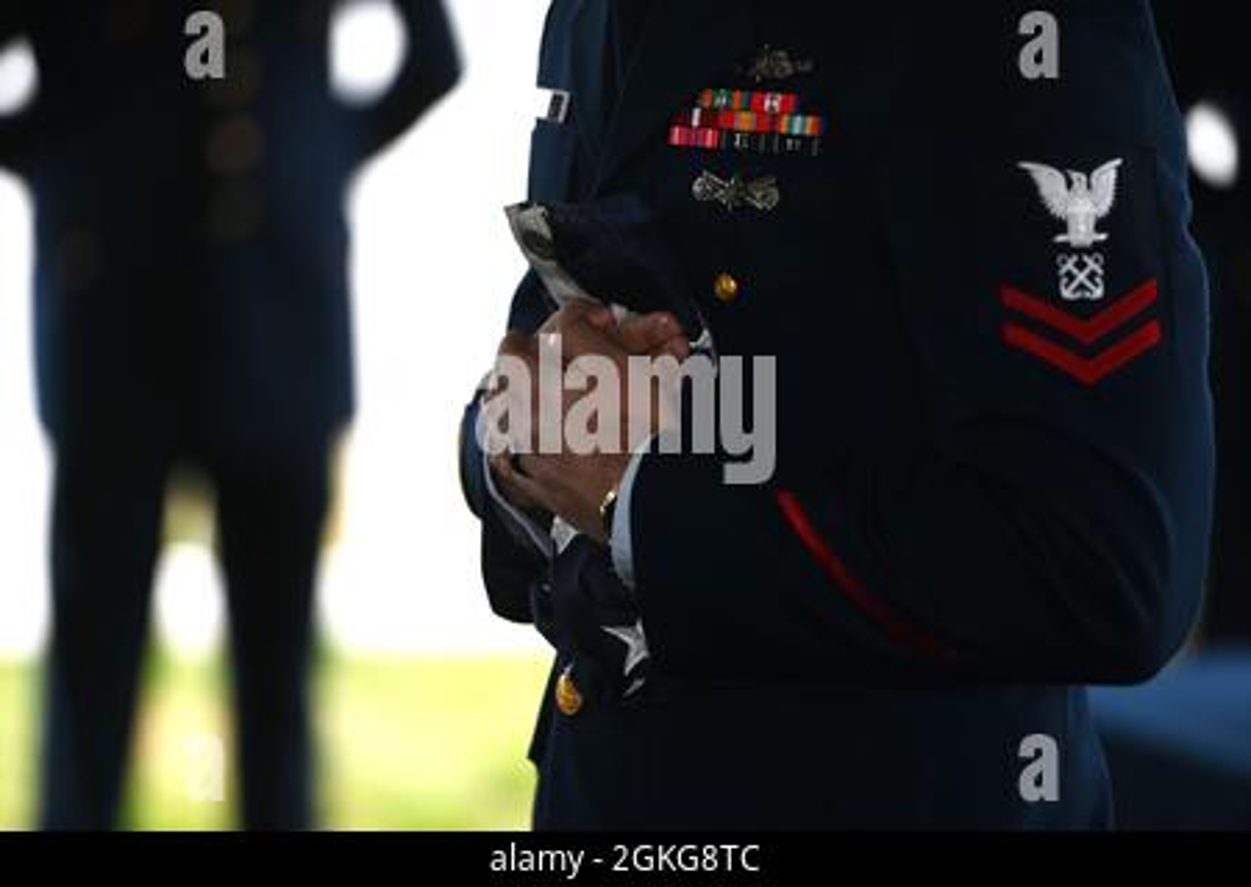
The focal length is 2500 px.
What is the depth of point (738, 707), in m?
1.630
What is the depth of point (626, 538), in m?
1.505
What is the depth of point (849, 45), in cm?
155.7
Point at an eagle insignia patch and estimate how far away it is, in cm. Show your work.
Position in the image: (1085, 282)
Edge pixels: (1082, 173), (1088, 385)
Size in the image = sqrt((1088 - 1082)^2 + (385 - 173)^2) = 212 px
Physical size: about 12.0 cm
Depth = focal length * physical size / size in the image = 2500 * 12.0 / 212 = 141.5 cm
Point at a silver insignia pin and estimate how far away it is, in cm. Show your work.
Position in the image: (738, 193)
Edge pixels: (693, 187), (779, 196)
Size in the image = sqrt((779 - 693)^2 + (196 - 187)^2) = 86 px
Physical size: about 5.5 cm
Depth = focal length * physical size / size in the image = 2500 * 5.5 / 86 = 159.9 cm
